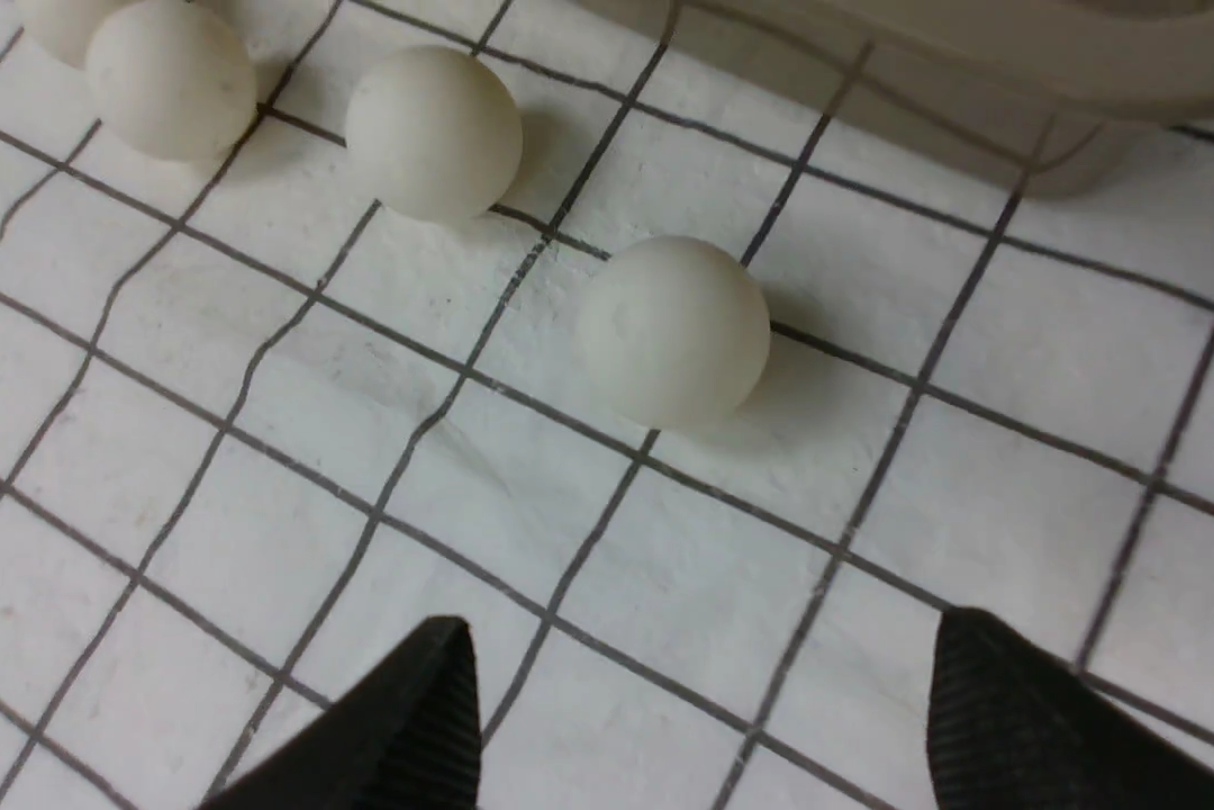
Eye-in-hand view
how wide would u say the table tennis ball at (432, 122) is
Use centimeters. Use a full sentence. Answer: A gripper closing on the table tennis ball at (432, 122) needs an opening of about 4.3 cm.
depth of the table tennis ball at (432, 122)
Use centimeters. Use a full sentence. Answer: The depth at the table tennis ball at (432, 122) is 25.0 cm.
